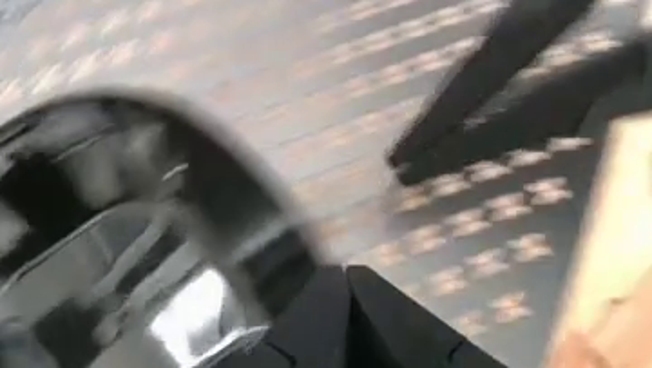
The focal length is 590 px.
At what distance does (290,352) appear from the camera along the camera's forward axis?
0.071 m

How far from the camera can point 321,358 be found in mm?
70

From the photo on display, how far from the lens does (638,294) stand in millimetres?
283

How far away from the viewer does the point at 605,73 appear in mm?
118

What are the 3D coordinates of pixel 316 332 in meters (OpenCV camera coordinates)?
(-0.001, 0.020, 0.077)

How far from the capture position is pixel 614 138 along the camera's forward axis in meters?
0.309

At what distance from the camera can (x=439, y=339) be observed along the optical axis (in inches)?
2.97

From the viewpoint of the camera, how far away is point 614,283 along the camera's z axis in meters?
0.284

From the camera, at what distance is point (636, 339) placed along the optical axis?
0.904ft

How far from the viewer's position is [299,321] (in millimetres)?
80

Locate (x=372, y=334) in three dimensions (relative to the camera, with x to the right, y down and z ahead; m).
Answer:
(0.006, 0.021, 0.081)
